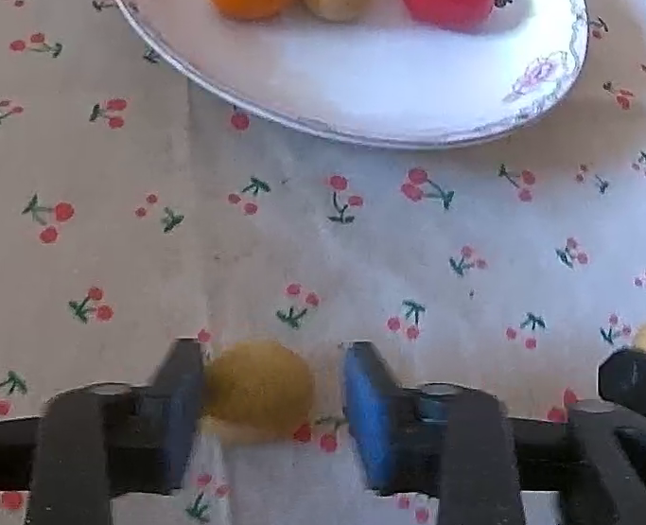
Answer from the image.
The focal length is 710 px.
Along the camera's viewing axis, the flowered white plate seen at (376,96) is twenty-five centimetres out.
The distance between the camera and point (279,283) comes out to twenty-one centimetres.
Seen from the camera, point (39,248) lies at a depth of twenty centimetres.
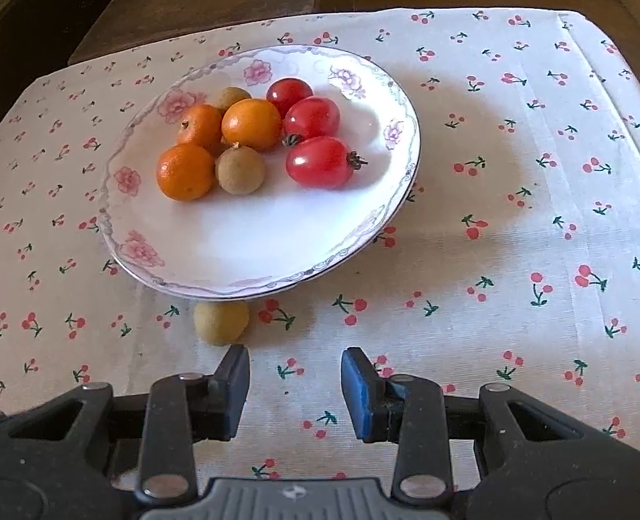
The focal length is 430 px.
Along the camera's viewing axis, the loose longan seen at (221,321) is twenty centimetres out.
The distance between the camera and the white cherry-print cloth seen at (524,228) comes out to twenty-one centimetres.
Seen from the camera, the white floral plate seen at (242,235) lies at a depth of twenty-three centimetres.
